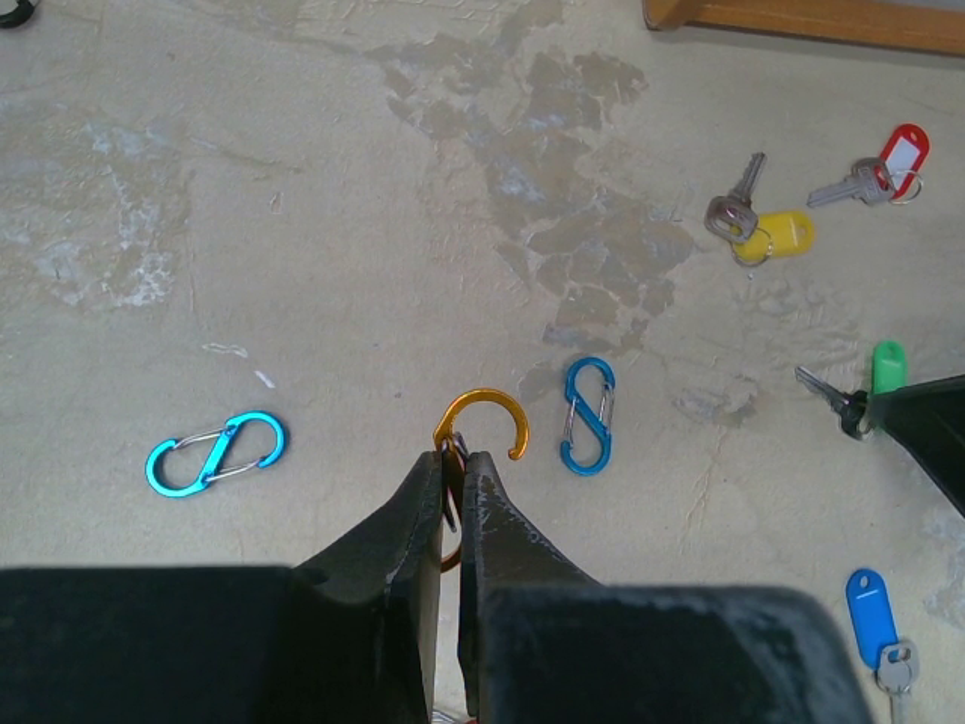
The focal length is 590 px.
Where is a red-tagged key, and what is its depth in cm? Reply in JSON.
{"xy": [906, 150], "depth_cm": 31.5}
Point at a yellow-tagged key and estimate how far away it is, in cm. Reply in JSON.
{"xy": [786, 234], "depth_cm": 29.2}
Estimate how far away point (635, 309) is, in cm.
27.4
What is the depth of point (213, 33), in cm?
24.3
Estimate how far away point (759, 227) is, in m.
0.289
